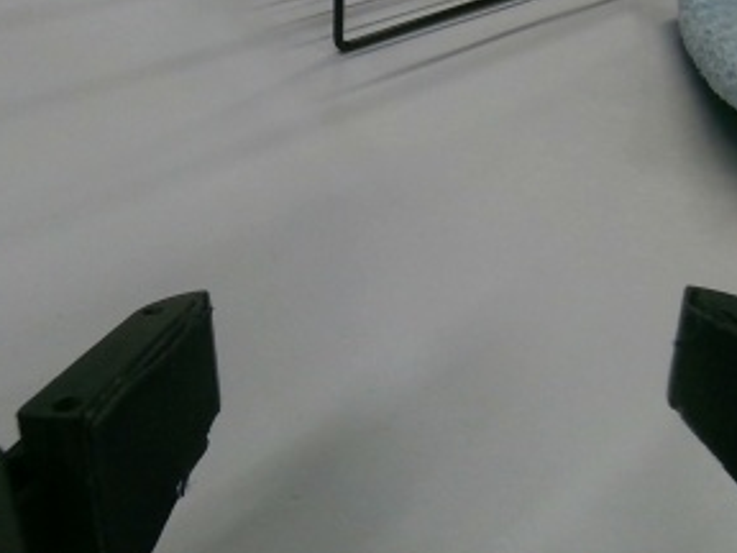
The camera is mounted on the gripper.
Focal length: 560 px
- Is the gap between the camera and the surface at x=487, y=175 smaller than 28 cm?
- yes
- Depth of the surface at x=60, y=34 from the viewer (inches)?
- 9.5 in
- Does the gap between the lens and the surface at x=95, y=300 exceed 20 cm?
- no
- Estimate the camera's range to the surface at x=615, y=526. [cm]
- 13.0 cm
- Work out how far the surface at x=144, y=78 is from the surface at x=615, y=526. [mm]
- 226 mm
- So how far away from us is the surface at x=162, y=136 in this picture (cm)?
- 20.6 cm
